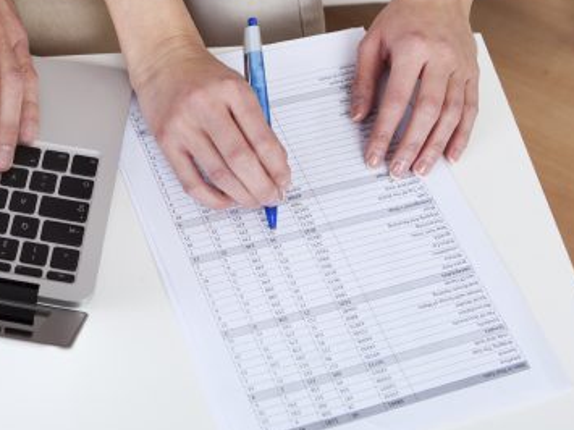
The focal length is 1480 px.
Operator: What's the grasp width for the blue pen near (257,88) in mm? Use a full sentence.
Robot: The real width of the blue pen near (257,88) is roughly 9 millimeters.
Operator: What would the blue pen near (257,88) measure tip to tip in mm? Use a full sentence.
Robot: At full length, the blue pen near (257,88) measures close to 136 millimeters.
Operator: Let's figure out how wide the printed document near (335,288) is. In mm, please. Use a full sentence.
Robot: The printed document near (335,288) has a width of 196 millimeters.
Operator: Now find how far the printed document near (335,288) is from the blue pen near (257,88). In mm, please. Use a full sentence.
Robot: A string stretched from the blue pen near (257,88) to the printed document near (335,288) would measure 141 millimeters.
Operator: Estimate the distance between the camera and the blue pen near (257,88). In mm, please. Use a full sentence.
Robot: The depth of the blue pen near (257,88) is 951 millimeters.
